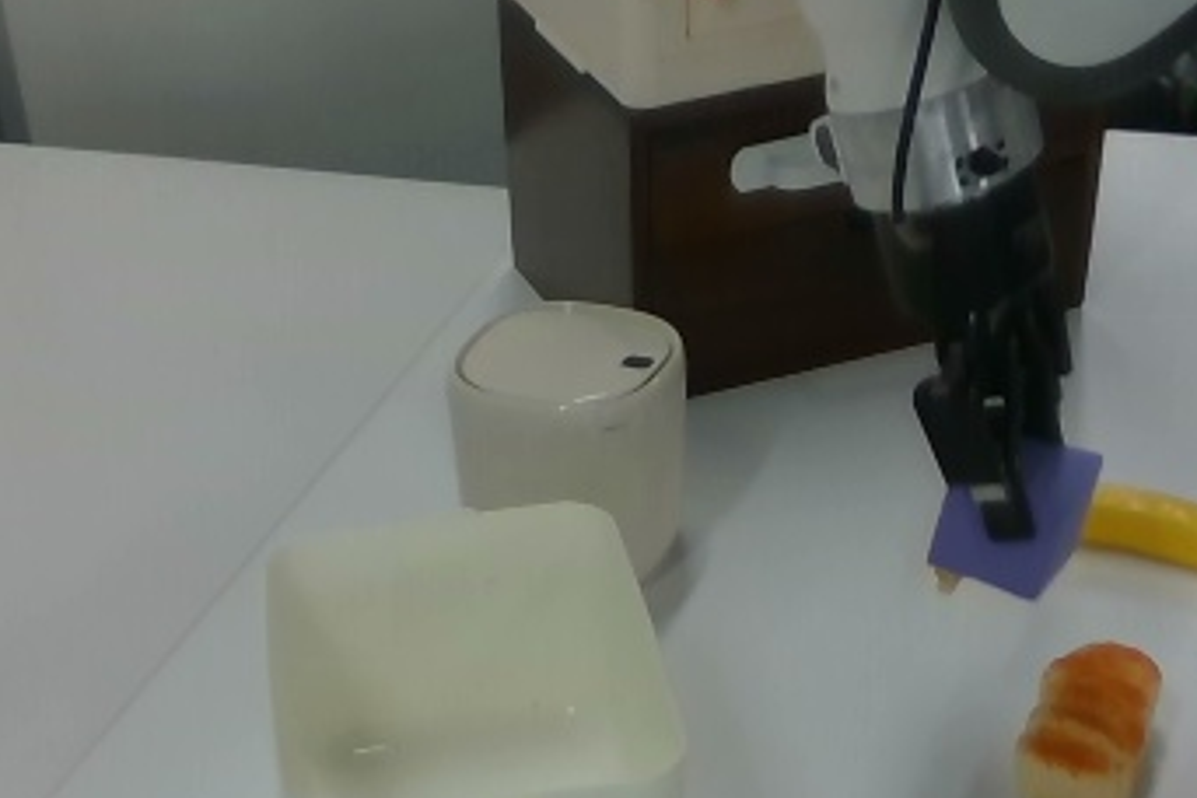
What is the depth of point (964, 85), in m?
0.919
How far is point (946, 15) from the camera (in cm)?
90.4
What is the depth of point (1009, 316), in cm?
100.8
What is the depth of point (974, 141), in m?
0.927
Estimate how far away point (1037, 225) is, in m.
0.968
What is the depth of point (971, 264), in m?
0.960
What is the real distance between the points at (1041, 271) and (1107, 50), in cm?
17.7
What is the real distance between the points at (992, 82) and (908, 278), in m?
0.098
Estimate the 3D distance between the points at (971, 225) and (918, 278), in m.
0.036
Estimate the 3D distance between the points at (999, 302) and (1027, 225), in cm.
3.6
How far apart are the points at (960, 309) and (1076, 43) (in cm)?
18.3
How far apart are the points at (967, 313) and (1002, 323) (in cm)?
3.7
